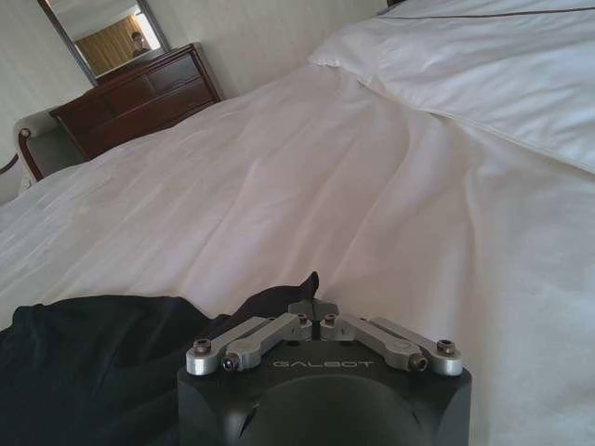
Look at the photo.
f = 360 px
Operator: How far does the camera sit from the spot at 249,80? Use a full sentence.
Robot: The scene depth at the spot at 249,80 is 3.09 m.
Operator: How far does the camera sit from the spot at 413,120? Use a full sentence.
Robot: The scene depth at the spot at 413,120 is 0.47 m.
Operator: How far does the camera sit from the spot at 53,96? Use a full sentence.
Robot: The scene depth at the spot at 53,96 is 2.94 m.
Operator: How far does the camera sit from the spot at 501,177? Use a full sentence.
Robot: The scene depth at the spot at 501,177 is 0.28 m.
